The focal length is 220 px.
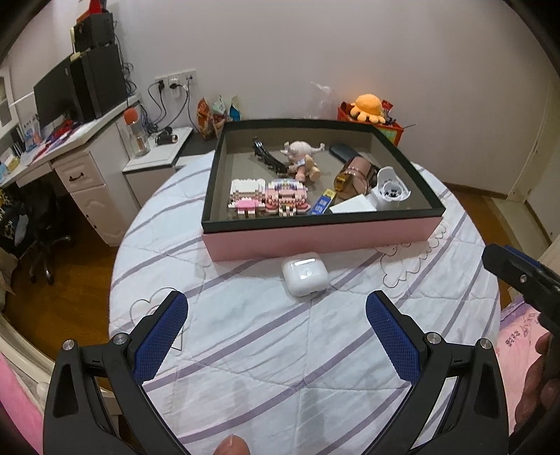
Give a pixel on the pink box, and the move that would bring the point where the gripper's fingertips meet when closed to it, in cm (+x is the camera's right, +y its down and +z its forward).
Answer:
(322, 238), offset (4.8, -2.7, 8.2)

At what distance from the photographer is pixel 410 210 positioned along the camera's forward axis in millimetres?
200

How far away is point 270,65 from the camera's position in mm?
857

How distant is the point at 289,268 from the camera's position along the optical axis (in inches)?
8.00

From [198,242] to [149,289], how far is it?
7.9cm

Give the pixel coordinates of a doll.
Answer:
(303, 159)

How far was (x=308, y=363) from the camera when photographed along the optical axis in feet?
0.52

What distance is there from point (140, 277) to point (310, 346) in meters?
0.19

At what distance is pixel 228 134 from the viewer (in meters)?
0.34

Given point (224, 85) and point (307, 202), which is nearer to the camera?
point (307, 202)

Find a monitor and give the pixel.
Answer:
(63, 98)

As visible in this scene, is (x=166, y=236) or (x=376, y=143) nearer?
(x=166, y=236)

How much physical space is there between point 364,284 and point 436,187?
0.905 feet

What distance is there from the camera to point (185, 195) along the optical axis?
11.43 inches

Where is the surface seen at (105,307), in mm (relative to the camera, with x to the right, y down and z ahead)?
(-907, 412, 835)

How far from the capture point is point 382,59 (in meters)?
0.78

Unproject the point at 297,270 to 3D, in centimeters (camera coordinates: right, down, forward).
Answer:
(2.1, 3.8, 20.0)

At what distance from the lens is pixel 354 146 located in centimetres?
37.3

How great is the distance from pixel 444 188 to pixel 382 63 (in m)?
0.99

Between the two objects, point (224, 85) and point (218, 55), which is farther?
point (224, 85)
